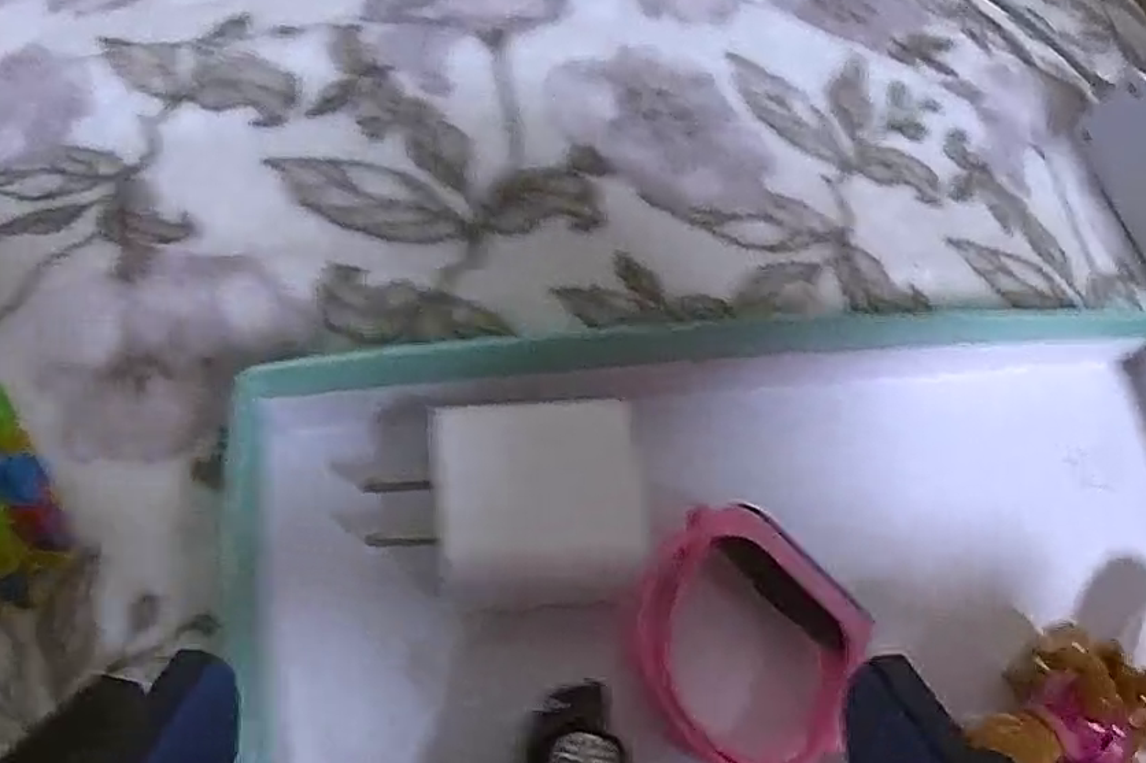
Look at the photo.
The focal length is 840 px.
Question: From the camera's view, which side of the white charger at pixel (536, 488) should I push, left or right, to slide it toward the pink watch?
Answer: Left

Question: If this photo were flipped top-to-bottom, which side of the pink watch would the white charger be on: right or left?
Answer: Left

